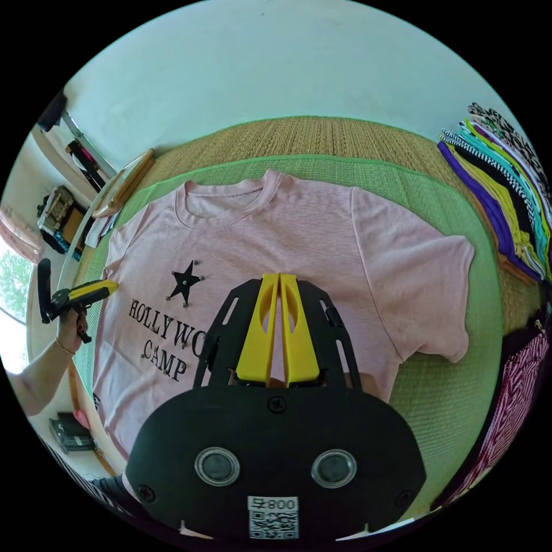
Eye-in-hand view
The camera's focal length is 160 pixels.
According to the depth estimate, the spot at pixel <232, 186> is 307 mm from the camera.
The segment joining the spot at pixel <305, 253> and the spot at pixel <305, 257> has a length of 6 mm.
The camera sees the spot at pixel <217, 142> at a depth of 424 mm.
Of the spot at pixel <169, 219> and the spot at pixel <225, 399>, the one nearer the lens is the spot at pixel <225, 399>.
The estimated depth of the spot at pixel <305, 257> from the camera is 219 mm.
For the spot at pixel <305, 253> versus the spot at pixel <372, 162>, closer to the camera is the spot at pixel <305, 253>.
